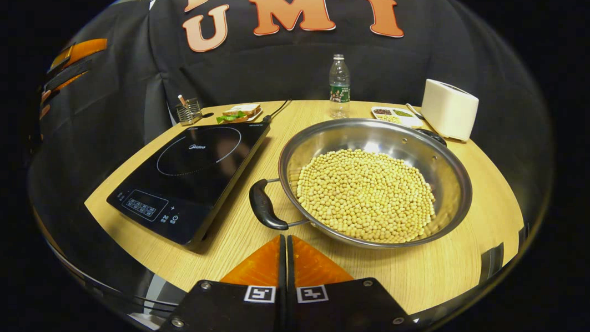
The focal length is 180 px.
Tell me how far into the scene the surface at x=260, y=68 sits, measured from the camera. Use a full sentence.
From where the picture was taken, the surface at x=260, y=68 is about 673mm away.
Tell me how far into the scene the surface at x=149, y=131 sits, measured from the camera. Use a full sentence.
From where the picture was taken, the surface at x=149, y=131 is about 746mm away.
Tell me how far into the scene the surface at x=271, y=94 sits, measured from the camera. Use a full sentence.
From where the picture was taken, the surface at x=271, y=94 is about 758mm away.
Tell me how far into the scene the surface at x=172, y=182 sits, measured from the camera. Use a full sentence.
From where the picture was taken, the surface at x=172, y=182 is about 237mm away.
Tell me how far into the scene the surface at x=267, y=39 sits, measured from the camera. Use a full sentence.
From where the picture was taken, the surface at x=267, y=39 is about 570mm away.
Tell me how far into the scene the surface at x=400, y=272 sits, measured from the camera. Use a full sentence.
From where the picture was taken, the surface at x=400, y=272 is about 141mm away.
depth of the surface at x=285, y=197
Use a full sentence.
Looking through the camera, the surface at x=285, y=197 is about 265mm away.
